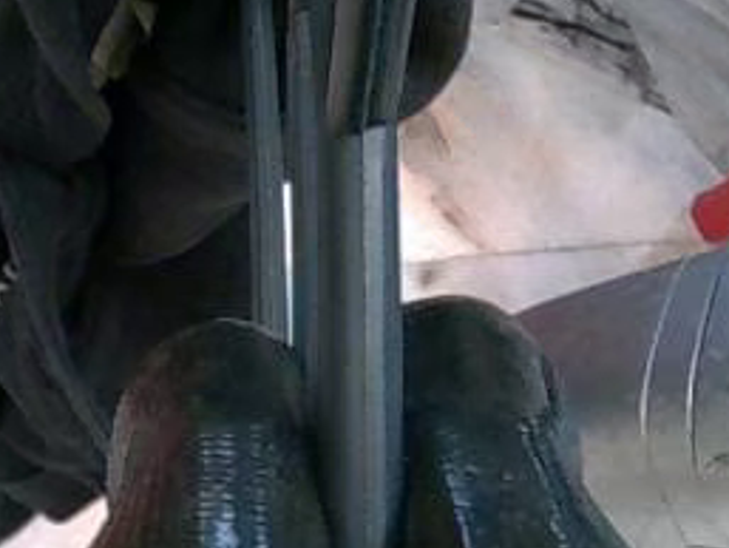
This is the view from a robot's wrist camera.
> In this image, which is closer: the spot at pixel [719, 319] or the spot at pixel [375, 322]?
spot at pixel [375, 322]
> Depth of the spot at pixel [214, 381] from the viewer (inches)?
2.9
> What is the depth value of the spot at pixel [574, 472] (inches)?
2.9
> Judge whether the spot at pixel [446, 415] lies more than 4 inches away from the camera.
No.
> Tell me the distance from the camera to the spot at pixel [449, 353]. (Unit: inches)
3.1
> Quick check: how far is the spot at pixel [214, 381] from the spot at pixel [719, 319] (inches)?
9.7
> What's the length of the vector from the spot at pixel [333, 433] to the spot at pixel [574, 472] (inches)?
0.6
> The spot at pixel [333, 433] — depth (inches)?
2.8
